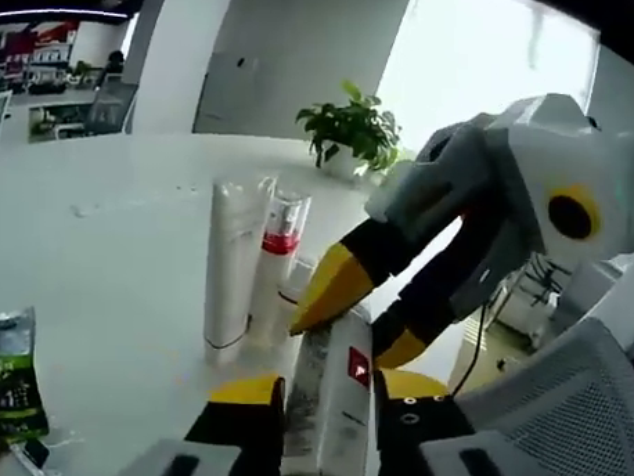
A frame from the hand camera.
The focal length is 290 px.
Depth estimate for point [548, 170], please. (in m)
Somewhere near 0.08 m.

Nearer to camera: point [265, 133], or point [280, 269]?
Point [280, 269], by the look of it.

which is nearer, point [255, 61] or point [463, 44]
Point [463, 44] is closest.

